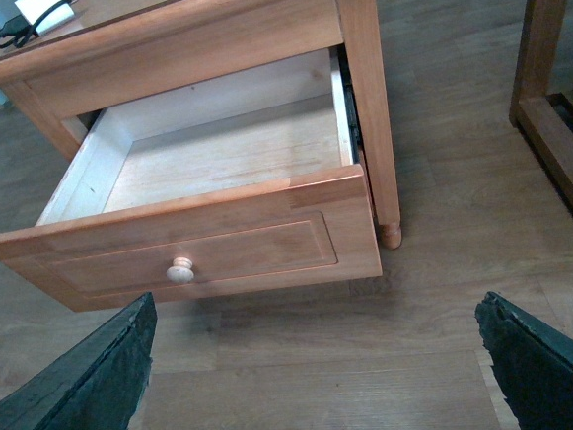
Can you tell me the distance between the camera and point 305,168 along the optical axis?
466mm

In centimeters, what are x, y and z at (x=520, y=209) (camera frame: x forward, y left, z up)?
(68.6, -40.6, 0.9)

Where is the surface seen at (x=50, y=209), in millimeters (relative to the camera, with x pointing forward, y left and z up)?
(441, 270, 6)

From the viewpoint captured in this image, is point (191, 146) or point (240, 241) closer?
point (240, 241)

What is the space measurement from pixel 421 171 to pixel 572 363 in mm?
773

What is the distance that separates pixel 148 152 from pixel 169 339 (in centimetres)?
35.0

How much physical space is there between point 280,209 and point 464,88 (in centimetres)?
79.9

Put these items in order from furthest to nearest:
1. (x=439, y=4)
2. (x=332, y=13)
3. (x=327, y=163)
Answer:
(x=439, y=4)
(x=327, y=163)
(x=332, y=13)

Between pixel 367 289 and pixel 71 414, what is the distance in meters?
0.636

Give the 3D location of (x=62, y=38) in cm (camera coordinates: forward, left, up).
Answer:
(41.6, 24.3, 19.1)

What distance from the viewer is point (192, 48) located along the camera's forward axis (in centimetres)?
42.2

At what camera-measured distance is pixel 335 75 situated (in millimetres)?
446

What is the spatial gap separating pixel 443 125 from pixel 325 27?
563 mm

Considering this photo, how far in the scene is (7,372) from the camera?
0.782 m

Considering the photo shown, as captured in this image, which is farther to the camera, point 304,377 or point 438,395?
point 304,377

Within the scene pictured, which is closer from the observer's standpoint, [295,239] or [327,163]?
[295,239]

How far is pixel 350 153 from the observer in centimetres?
36.5

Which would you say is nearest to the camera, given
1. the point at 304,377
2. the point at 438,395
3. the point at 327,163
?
the point at 327,163

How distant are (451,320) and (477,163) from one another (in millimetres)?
339

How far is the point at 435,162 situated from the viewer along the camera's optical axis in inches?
31.83

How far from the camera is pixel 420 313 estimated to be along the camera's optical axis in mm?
620

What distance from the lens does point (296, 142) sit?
1.645ft

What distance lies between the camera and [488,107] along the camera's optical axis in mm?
866
